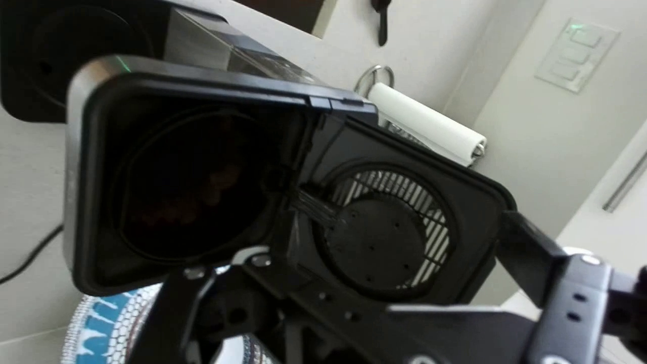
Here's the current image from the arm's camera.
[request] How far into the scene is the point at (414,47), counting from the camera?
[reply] Maybe 901 millimetres.
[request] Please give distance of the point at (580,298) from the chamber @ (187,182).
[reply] Around 242 millimetres.
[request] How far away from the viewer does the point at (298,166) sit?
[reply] I'd say 332 millimetres.
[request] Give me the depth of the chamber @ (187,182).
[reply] About 268 millimetres from the camera.
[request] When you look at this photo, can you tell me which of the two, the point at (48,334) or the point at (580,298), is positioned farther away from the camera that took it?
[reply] That's the point at (48,334).
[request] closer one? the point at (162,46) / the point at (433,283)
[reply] The closer one is the point at (433,283).
